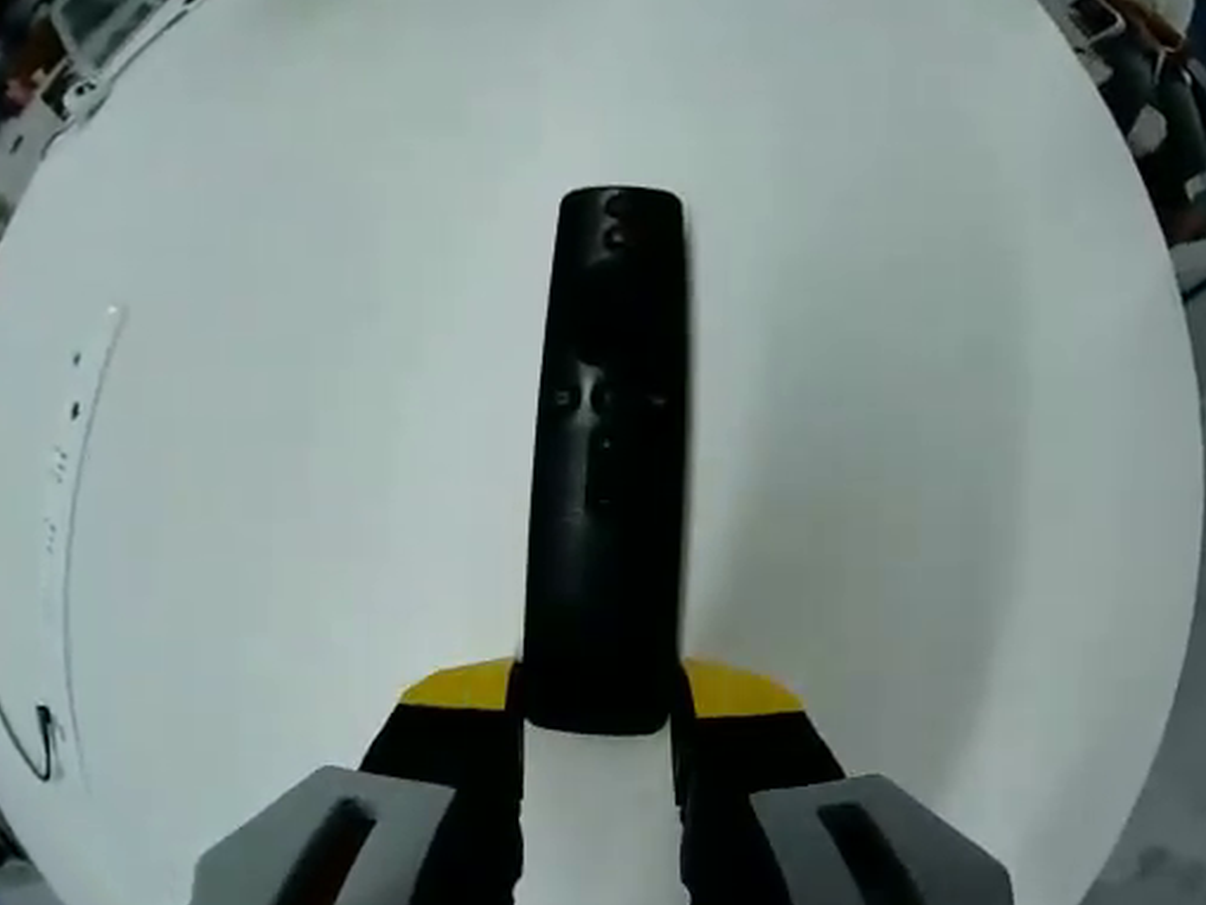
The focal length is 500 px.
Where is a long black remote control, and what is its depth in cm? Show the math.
Position in the image: (610, 453)
Opposite edges: (536, 458), (685, 463)
Size in pixels = sqrt((685 - 536)^2 + (463 - 458)^2) = 149 px
Real size ≈ 3.6 cm
Distance = focal length * real size / size in pixels = 500 * 3.6 / 149 = 12.1 cm
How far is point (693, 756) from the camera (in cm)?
6.8
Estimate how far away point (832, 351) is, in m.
0.15
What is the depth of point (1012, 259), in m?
0.15
